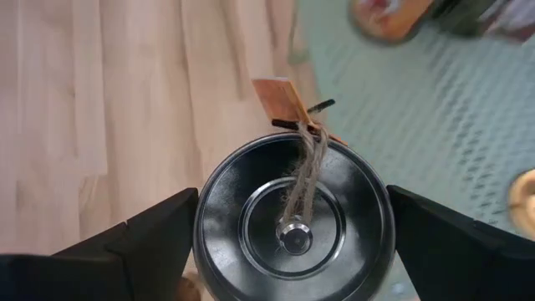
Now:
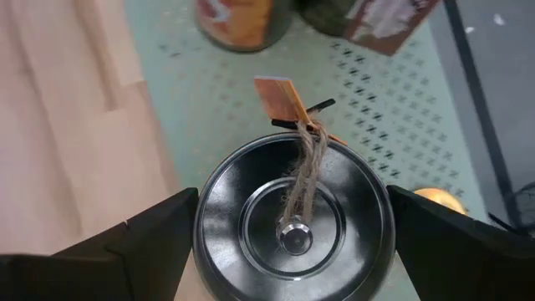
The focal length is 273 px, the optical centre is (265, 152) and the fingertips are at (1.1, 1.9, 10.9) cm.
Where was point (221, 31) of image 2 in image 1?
[379, 22]
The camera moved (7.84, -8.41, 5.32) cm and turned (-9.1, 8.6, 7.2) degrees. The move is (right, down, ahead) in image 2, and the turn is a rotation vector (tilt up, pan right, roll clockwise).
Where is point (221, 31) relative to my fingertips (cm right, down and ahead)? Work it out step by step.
Same point in image 1: (379, 22)
Lens distortion: small
Corrected for the turn = (379, 22) rotated by (9.1, -8.6, -7.2) degrees = (322, -40)
Disparity in x = 322 - 221 = 101 px
Pixels from centre = 322 - 265 = 57 px
Depth = (focal length * move right - pixels from centre * move ahead) / disparity = (273 * 7.84 - 57 * 5.32) / 101 = (2140.32 - 303.24) / 101 = 1837.08 / 101 = 18.2 cm
Right of the camera = (x - centre x) * depth / focal length = (221 - 265) * 18.2 / 273 = -2.9 cm
Down from the camera = (y - centre y) * depth / focal length = (31 - 152) * 18.2 / 273 = -8.1 cm
Offset = (right, down, depth) - fingertips = (-2.9, -8.1, 18.2) - (1.1, 1.9, 10.9) = (-4.0, -10.0, 7.3) cm
If I closed now, would that point be between the fingertips? no
